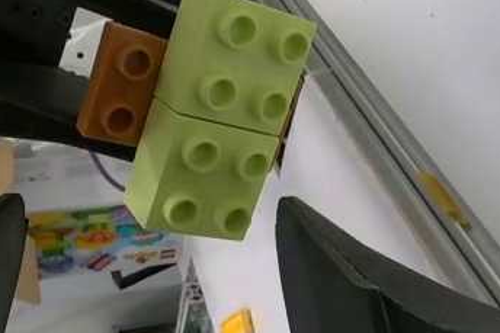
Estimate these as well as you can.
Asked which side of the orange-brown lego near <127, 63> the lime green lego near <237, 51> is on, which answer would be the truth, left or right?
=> right
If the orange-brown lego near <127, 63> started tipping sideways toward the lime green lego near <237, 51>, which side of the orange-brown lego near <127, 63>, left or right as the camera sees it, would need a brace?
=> right
